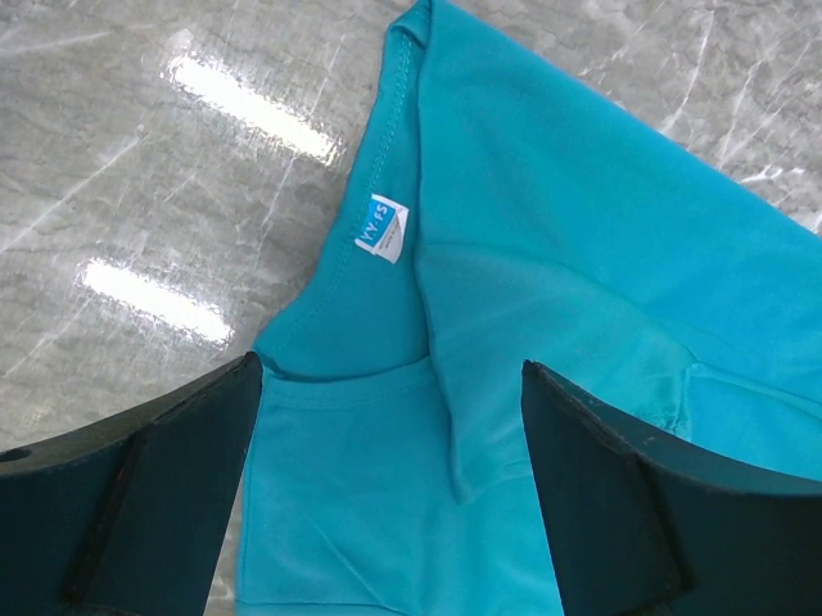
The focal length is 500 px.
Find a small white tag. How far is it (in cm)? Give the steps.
Position in the image: (380, 236)
Edges: (375, 254), (395, 201)
Apparent size = sqrt((395 - 375)**2 + (254 - 201)**2) = 57 px
True size ~ 2.6 cm
Depth = focal length * true size / apparent size = 500 * 2.6 / 57 = 22.8 cm
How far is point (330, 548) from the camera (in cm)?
27.3
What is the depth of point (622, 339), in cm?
27.3
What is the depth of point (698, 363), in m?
0.292
